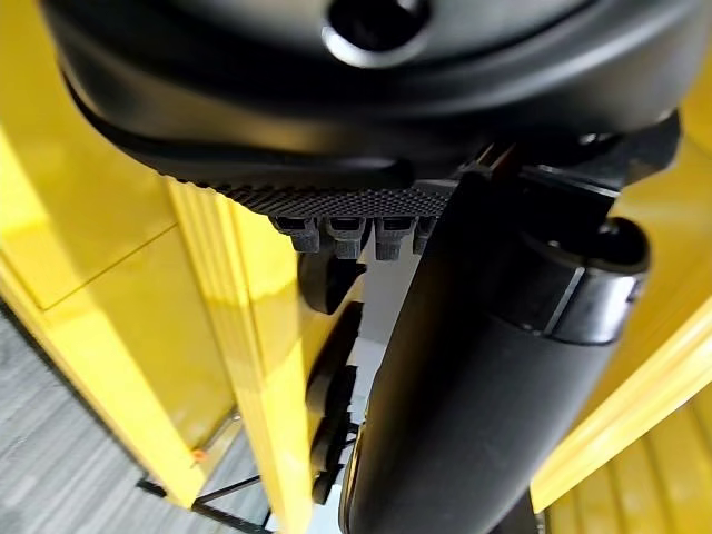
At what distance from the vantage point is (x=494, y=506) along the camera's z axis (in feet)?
0.246

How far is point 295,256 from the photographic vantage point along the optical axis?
1.506 ft

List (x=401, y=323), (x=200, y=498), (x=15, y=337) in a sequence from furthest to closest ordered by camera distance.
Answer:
1. (x=200, y=498)
2. (x=15, y=337)
3. (x=401, y=323)

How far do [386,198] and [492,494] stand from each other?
0.069m

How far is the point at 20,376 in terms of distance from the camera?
711mm

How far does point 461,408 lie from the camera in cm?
6.3

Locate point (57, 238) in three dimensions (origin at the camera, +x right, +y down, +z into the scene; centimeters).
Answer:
(-52.2, -7.1, 55.1)

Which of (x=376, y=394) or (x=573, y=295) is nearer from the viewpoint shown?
(x=573, y=295)

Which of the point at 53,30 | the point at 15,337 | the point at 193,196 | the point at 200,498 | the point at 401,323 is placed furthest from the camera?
the point at 200,498

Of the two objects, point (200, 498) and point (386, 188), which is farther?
point (200, 498)

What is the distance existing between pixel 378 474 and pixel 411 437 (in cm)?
1.8

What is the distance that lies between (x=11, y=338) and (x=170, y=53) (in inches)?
38.12

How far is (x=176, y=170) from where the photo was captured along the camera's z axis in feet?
0.213

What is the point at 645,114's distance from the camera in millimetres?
47

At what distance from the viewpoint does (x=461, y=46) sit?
4.0cm

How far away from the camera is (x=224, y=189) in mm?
75

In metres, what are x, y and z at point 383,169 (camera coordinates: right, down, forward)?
(0.002, -0.020, 0.061)

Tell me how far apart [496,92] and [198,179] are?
0.057 m

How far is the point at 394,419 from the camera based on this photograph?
74 millimetres

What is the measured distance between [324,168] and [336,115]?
0.014m

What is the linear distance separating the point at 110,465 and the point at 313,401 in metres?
0.822

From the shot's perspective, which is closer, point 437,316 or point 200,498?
point 437,316

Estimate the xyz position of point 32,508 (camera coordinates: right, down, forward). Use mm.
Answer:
(-829, 551, 792)
